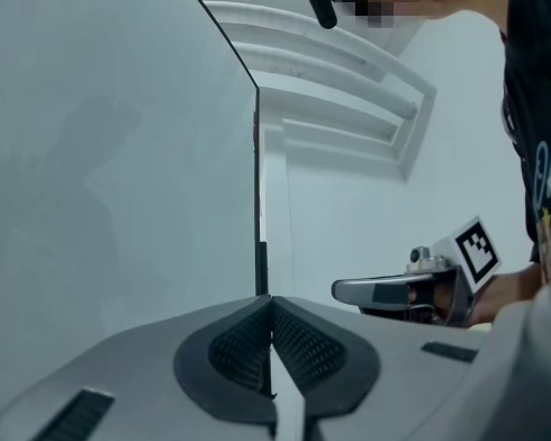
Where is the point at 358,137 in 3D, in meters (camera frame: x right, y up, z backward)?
(0.597, 0.588, -1.073)

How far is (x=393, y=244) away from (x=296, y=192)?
636mm

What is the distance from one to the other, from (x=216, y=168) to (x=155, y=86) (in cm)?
16.5

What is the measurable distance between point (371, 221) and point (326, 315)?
0.945 m

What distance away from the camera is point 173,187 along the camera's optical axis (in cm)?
19.9

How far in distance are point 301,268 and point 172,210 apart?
24.25 inches

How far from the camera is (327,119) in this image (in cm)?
103.7

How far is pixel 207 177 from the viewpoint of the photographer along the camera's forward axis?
26.4 centimetres

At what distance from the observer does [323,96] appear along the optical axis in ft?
2.876

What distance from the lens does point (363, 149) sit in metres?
1.050

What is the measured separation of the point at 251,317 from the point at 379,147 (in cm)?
142.3

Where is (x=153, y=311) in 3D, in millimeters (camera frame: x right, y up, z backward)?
(-132, -101, -149)

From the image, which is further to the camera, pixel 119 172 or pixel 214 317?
pixel 119 172

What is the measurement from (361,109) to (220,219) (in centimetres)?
121.6

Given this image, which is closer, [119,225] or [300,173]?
[119,225]

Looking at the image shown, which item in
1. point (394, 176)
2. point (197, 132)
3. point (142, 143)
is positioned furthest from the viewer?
point (394, 176)

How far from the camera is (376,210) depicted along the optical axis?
35.60 inches

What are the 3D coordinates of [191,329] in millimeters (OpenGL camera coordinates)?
(-37, -49, -64)

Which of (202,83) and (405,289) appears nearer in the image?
(405,289)

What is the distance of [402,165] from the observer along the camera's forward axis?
1083 millimetres

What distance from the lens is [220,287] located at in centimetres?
25.9

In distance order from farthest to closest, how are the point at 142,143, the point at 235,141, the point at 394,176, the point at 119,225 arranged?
the point at 394,176 > the point at 235,141 > the point at 142,143 > the point at 119,225

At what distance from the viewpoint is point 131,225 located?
14.2 cm
